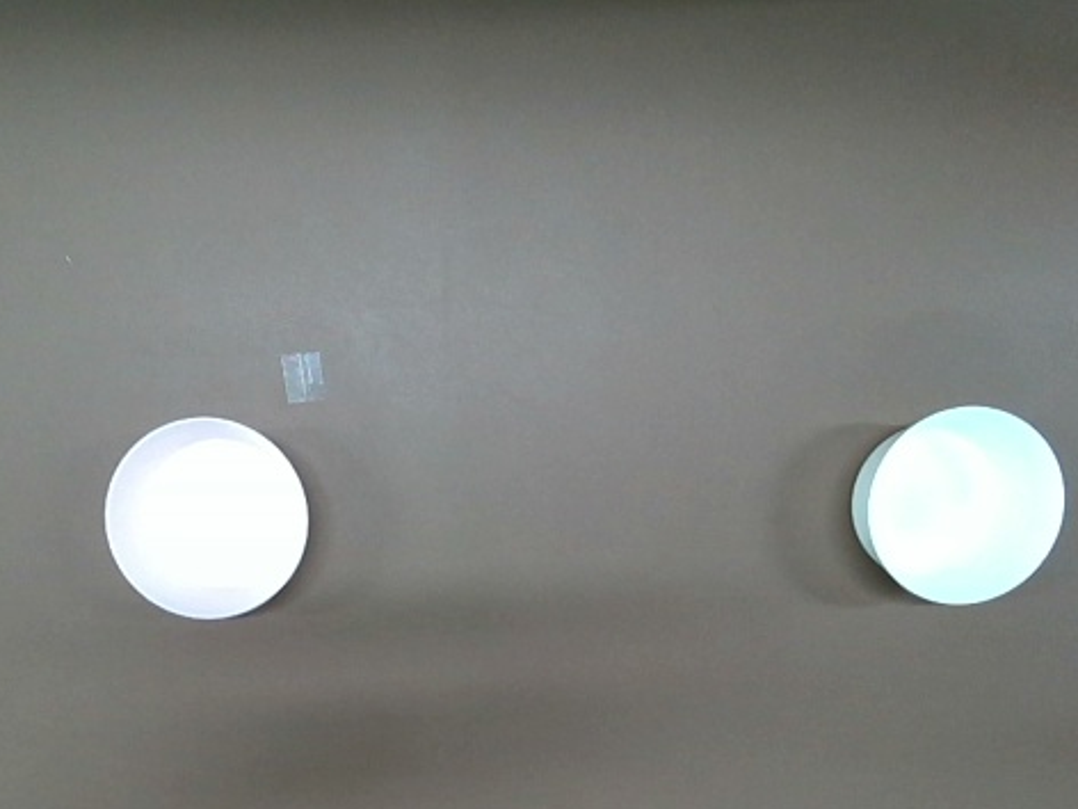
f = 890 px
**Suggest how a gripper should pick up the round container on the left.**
Grip it gently by the rim or around its outer sides, keeping it level.

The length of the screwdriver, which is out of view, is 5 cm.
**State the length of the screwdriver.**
5 cm

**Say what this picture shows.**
Two round, pale, open containers sit far apart on a plain brownish-grey surface, with a small piece of what looks like clear tape near the left one.

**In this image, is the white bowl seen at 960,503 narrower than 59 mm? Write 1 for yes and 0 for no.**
0

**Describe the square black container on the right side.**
The container on the right is not square and black; it is round and pale mint green.

